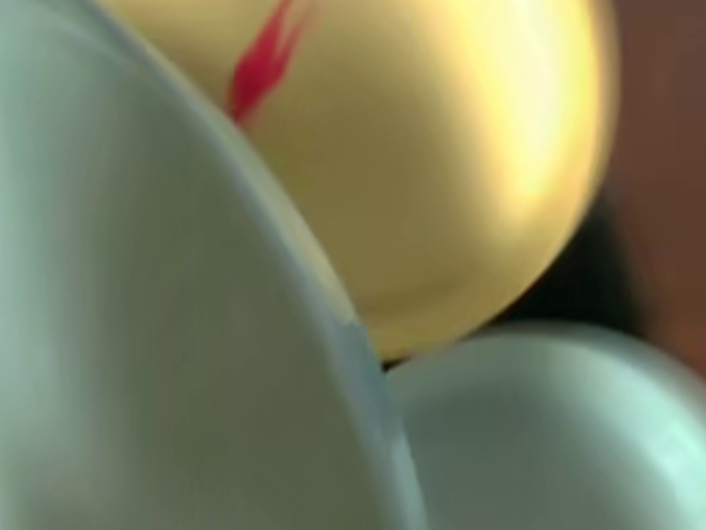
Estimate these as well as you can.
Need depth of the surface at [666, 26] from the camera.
About 41.0 cm

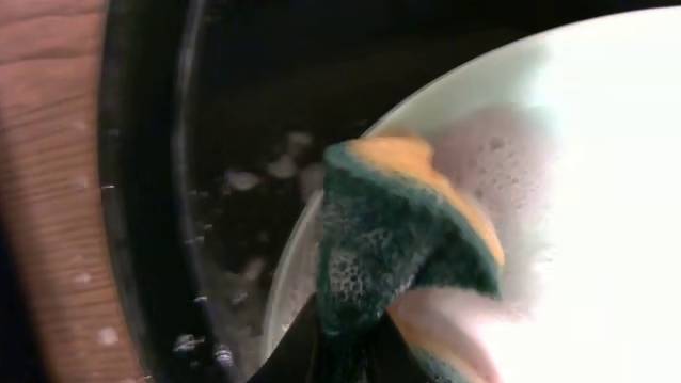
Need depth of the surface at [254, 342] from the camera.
About 11.7 cm

